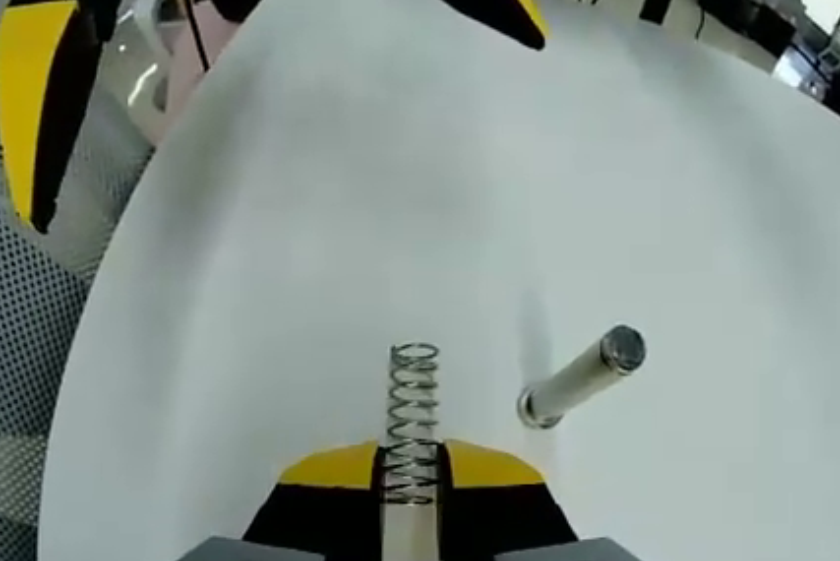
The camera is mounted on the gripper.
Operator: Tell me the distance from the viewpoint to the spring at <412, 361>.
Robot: I'd estimate 14.0 cm.
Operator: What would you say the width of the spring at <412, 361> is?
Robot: I'd estimate 1.6 cm.
